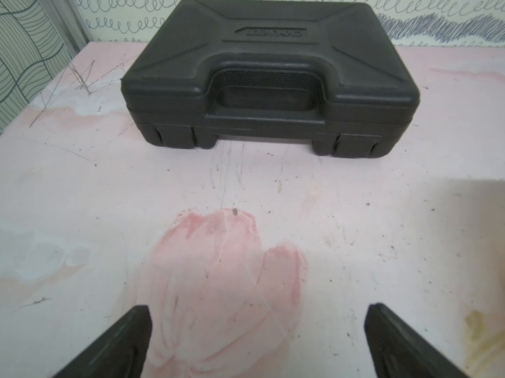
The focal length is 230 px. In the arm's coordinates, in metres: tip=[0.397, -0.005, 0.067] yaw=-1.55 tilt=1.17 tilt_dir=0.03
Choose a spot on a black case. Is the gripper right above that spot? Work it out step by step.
Black case: pixel (268, 78)
Spot straight below the gripper: (261, 339)
Offset right in the image ≈ 0.010 m
Offset up in the image ≈ 0.173 m
Image right, in the arm's axes = (cos(yaw), sin(yaw)) = (cos(-1.55), sin(-1.55)) = (0.021, -1.000)
Image up, in the arm's axes = (-sin(yaw), cos(yaw)) = (1.000, 0.021)
Move = offset right * image right + offset up * image up = 0.010 * (0.021, -1.000) + 0.173 * (1.000, 0.021) = (0.173, -0.006) m
Goal = tip + move = (0.397, -0.005) + (0.173, -0.006) = (0.570, -0.011) m
Distance to move = sqrt(0.173^2 + (-0.006)^2) = 0.173 m
Lined up (within 0.02 m)? 0.173 >= 0.02, so no
